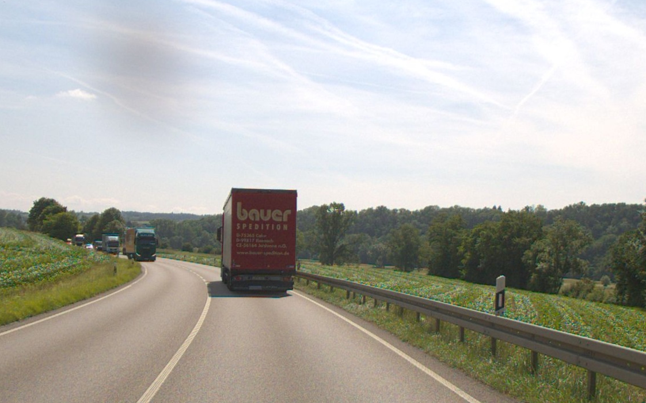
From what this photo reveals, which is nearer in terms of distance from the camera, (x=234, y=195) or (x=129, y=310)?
(x=129, y=310)

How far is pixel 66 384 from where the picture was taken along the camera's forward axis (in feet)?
35.4

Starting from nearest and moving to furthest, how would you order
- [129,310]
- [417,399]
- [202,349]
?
[417,399] → [202,349] → [129,310]

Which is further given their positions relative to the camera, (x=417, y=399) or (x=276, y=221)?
(x=276, y=221)

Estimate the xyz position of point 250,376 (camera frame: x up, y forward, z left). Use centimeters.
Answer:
(-209, 1151, 90)

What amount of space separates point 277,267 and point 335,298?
540cm

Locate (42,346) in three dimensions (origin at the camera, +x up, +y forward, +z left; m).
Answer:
(-2.28, 15.16, 4.62)

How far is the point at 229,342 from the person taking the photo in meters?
16.1

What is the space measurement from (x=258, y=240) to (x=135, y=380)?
24086 millimetres

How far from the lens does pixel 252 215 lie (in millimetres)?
35274

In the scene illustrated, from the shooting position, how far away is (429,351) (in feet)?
49.4

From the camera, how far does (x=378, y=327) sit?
1997cm

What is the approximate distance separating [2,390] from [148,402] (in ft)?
6.58

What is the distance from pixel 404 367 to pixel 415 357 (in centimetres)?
141

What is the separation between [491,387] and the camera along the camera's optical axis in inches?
440

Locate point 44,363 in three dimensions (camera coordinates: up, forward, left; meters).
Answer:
(-2.16, 12.87, 3.91)

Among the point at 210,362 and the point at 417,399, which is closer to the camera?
the point at 417,399

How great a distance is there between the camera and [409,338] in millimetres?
17089

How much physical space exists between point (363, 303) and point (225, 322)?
21.4 feet

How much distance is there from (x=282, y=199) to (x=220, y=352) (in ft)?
69.2

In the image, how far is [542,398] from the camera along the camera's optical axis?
9763 mm

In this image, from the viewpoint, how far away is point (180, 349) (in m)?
14.7

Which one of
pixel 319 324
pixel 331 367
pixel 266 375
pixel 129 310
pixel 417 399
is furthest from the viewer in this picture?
pixel 129 310
